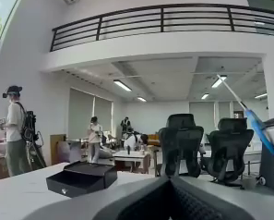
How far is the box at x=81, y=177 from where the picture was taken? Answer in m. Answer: 0.67 metres
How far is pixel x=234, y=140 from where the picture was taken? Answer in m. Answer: 1.27 metres
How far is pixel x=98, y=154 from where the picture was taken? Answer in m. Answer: 4.34 metres
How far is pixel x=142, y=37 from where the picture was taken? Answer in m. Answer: 2.65 metres
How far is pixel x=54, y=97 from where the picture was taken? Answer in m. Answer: 4.04 metres
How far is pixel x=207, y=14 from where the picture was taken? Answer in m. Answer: 2.47 metres
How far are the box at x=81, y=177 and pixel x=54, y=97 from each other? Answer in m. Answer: 4.06 metres
